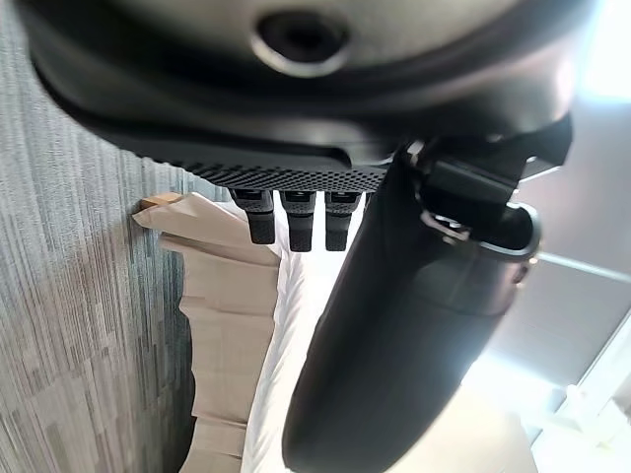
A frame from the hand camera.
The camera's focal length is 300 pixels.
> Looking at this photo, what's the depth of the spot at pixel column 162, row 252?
Around 118.9 centimeters.
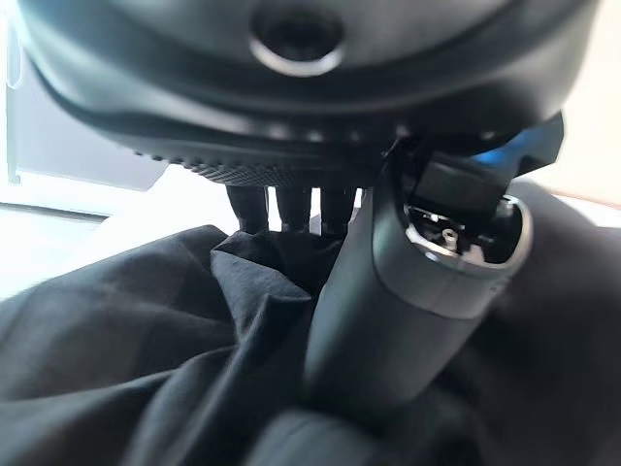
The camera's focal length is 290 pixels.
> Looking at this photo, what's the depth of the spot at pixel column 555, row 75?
Around 5.0 centimeters.
